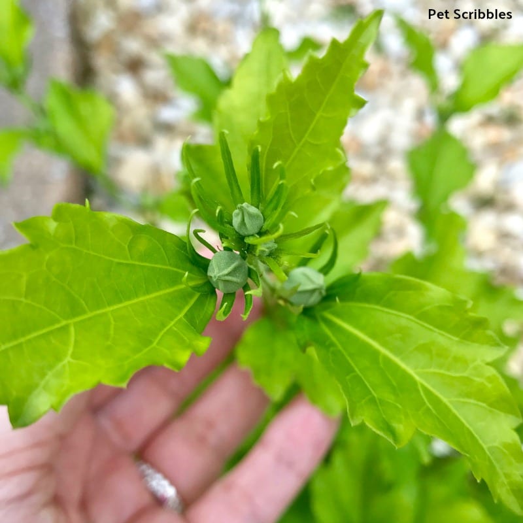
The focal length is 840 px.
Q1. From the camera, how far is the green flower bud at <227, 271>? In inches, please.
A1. 7.0 in

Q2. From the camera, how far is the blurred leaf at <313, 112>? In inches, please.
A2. 7.2 in

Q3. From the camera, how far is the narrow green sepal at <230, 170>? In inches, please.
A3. 7.1 in

